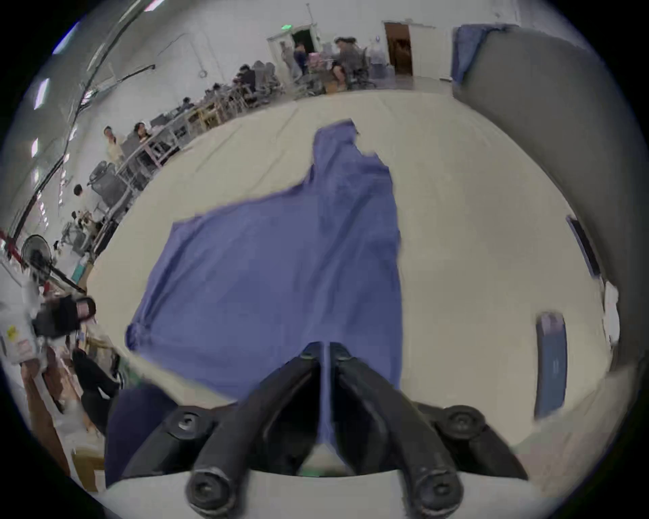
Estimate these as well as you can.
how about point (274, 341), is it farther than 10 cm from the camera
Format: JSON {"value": true}
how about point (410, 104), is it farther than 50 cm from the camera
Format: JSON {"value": true}
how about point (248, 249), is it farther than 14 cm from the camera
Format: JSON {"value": true}
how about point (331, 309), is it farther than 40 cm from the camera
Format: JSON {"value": false}
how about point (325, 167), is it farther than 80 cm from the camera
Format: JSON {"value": false}
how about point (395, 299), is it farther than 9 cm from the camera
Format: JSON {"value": true}
